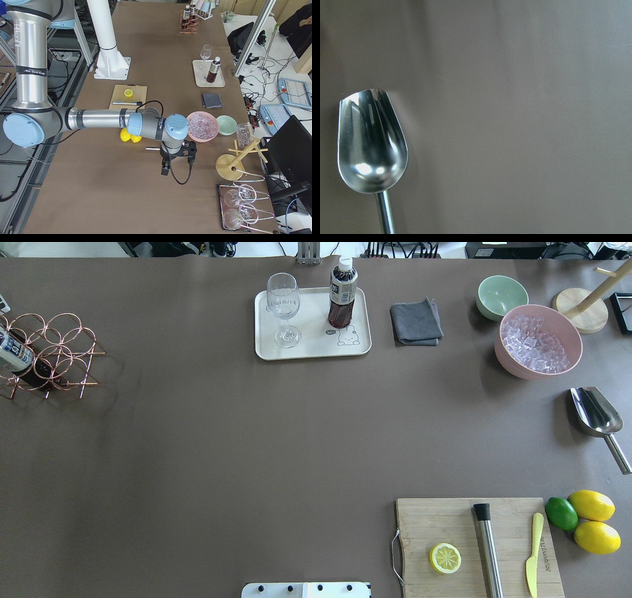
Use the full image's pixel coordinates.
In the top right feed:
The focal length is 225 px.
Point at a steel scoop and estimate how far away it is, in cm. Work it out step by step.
Location: (370, 151)
Edge pixels: (337, 161), (407, 161)
Size in the image = 407 - 337 = 70 px
Actual size: about 9.6 cm
Depth = focal length * actual size / size in the image = 225 * 9.6 / 70 = 30.9 cm
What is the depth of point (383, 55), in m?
0.34
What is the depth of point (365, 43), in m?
0.34
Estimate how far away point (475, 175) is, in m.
0.36
